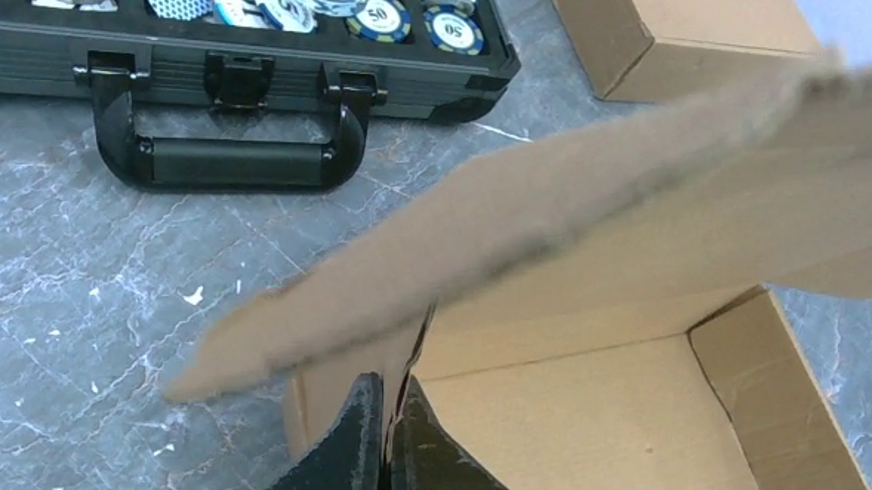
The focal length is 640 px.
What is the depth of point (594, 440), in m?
0.348
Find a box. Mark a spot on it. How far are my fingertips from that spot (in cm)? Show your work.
Where the fingertips would meet: pixel (388, 389), depth ≈ 14.9 cm
Box: pixel (680, 19), depth ≈ 45.3 cm
Forward = object depth - fingertip depth = 45.3 - 14.9 = 30.4 cm
Right of the fingertips ≈ 20.4 cm
Down from the fingertips ≈ -22.5 cm
Distance = sqrt(forward^2 + right^2 + down^2) = sqrt(30.4^2 + 20.4^2 + (-22.5)^2) = 43.0 cm
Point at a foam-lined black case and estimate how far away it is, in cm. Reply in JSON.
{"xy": [0, 45], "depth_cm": 28.6}
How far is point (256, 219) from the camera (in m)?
0.349
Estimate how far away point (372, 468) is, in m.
0.093
